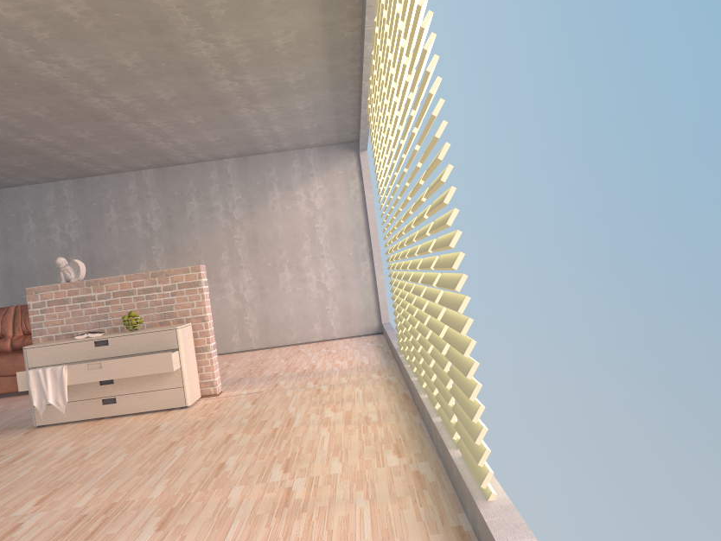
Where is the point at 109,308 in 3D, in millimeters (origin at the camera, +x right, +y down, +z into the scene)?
(-2007, 301, 6106)

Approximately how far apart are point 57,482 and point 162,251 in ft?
20.3

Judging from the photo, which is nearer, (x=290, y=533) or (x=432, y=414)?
(x=290, y=533)

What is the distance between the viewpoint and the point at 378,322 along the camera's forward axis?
9780 mm

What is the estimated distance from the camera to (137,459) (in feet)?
13.5

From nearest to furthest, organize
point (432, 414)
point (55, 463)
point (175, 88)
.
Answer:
point (432, 414) → point (55, 463) → point (175, 88)

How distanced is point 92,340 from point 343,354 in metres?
2.93

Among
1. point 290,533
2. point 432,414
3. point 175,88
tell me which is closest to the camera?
point 290,533

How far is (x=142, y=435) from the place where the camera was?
4.78 metres

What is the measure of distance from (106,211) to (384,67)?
22.1ft

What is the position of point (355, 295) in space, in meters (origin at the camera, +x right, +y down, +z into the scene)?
(-0.06, 0.33, 9.78)

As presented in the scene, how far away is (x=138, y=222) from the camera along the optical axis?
32.0 feet

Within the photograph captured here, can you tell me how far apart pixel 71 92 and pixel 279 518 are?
4.22 metres

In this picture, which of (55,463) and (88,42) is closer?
(55,463)

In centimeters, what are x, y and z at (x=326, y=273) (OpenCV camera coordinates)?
(-44, 4, 977)

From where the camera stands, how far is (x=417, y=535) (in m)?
2.42

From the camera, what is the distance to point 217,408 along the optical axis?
5494mm

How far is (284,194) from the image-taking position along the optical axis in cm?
976

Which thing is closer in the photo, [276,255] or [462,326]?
[462,326]

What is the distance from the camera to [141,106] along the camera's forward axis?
651 cm

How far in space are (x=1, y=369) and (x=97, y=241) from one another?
2.29 metres

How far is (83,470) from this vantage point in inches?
158

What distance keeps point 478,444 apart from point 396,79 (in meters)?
1.76
